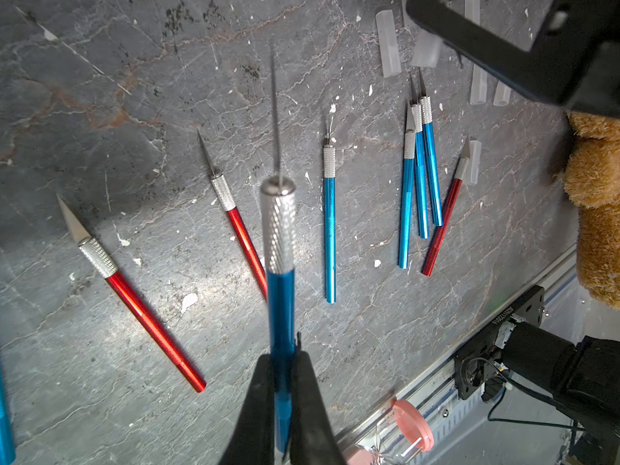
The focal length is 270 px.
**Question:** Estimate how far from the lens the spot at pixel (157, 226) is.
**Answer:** It's 145 millimeters away.

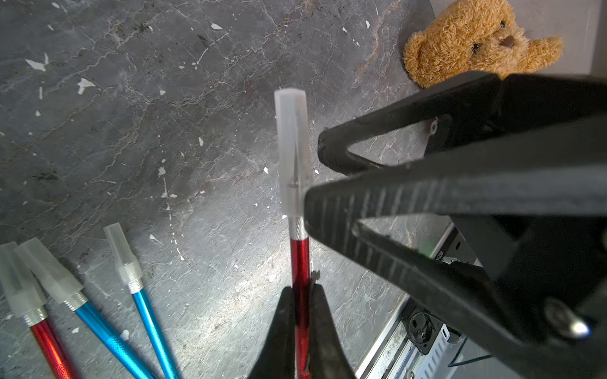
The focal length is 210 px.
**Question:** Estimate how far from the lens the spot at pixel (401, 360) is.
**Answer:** It's 278 millimeters away.

